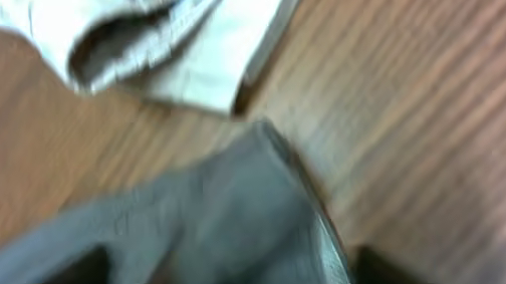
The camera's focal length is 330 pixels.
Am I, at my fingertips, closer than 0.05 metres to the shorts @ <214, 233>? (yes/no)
no
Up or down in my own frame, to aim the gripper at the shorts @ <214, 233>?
down
